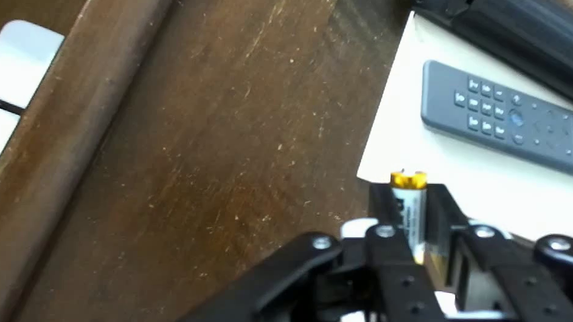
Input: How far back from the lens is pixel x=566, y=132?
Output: about 28.0 cm
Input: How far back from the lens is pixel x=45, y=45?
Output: about 34.4 cm
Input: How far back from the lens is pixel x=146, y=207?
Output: about 26.1 cm
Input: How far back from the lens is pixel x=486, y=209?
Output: about 29.6 cm
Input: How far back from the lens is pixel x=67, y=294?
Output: about 25.1 cm
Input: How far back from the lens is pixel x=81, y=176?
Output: about 25.4 cm
